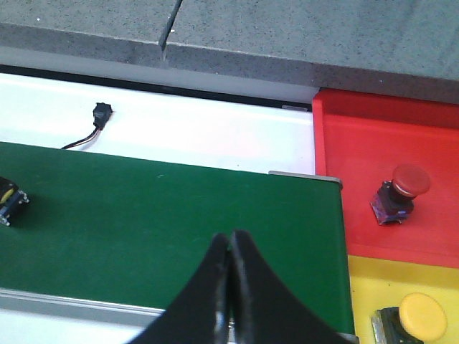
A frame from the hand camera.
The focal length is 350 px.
In image coordinates, the yellow tray seen at (381, 282) lies on the following side of the gripper: right.
The vertical direction in the picture that takes the yellow button seen at (423, 317) to the red tray seen at (368, 134) is up.
As seen in the photo, from the red tray seen at (368, 134) the gripper is off to the left.
Centring the yellow button seen at (423, 317) horizontally in the photo means moving it to the left.
Going from the yellow tray seen at (381, 282) to the red button seen at (410, 179) in camera left/right, up/down and forward/back terms: 2.5 cm right, 11.1 cm up and 1.1 cm back.
the yellow button seen at (423, 317) is the destination; in depth from the camera, the red tray seen at (368, 134) goes closer
